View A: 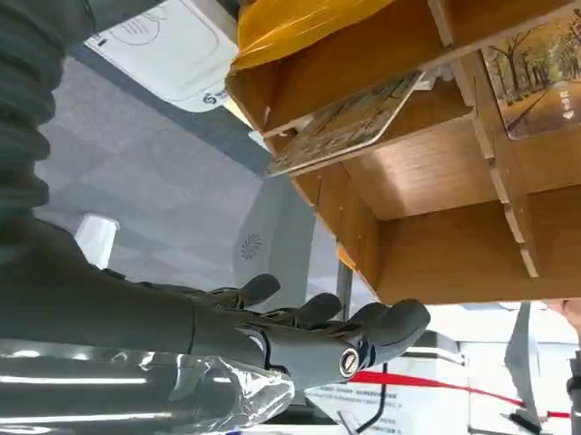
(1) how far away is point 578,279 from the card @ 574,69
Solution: 9.6 cm
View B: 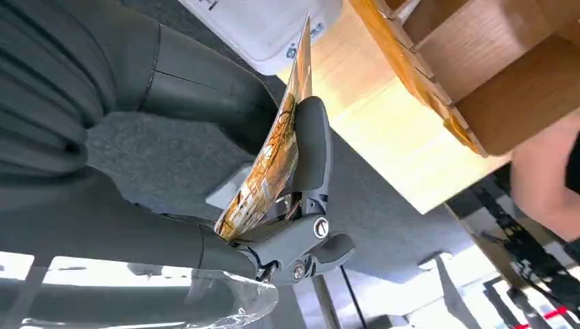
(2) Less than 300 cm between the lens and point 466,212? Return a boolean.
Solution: True
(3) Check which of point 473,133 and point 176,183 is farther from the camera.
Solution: Point 176,183
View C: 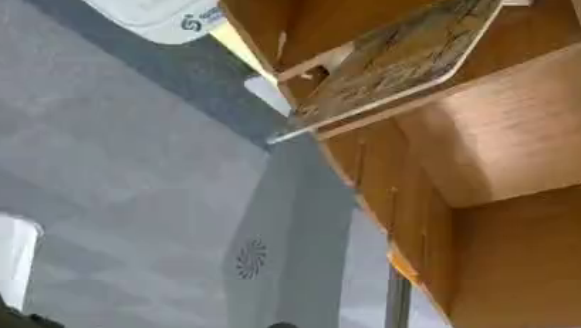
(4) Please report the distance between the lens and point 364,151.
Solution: 23.9 cm
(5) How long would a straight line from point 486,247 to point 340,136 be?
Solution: 8.7 cm
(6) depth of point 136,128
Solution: 195.6 cm
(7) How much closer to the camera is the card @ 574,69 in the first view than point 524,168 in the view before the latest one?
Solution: 33.8 cm
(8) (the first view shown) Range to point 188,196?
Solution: 224.9 cm
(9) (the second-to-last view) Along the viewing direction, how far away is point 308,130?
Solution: 12.6 cm
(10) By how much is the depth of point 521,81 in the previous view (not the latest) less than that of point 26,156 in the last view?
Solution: 203.3 cm
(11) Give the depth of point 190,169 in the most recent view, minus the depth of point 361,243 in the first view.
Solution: 186.8 cm
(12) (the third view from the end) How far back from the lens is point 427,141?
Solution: 21.7 cm
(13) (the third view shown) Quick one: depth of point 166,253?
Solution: 285.1 cm
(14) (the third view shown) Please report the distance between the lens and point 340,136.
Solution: 22.8 cm
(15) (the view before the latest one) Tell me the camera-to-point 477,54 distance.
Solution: 23.3 cm
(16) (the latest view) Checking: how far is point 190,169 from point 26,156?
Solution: 60.4 cm
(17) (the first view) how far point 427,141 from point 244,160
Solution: 162.9 cm
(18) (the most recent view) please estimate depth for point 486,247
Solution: 25.9 cm
